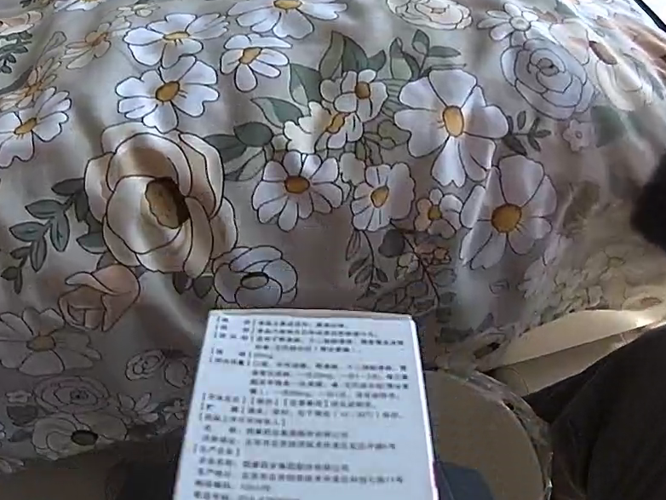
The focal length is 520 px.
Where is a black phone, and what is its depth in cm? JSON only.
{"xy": [665, 9], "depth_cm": 44.4}
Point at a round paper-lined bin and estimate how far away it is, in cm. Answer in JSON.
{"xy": [508, 463], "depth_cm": 45.1}
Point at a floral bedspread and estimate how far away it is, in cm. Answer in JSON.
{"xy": [167, 140], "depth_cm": 27.7}
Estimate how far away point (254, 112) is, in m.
0.286
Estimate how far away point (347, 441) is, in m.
0.086
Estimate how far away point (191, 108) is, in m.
0.284
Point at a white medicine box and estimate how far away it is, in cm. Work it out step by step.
Pixel: (303, 447)
Edges: (182, 444), (433, 461)
Span in the image = √((433 - 182)² + (461 - 444)²) = 252 px
True span ≈ 4.2 cm
Depth = focal length × true span / span in the image = 520 × 4.2 / 252 = 8.7 cm
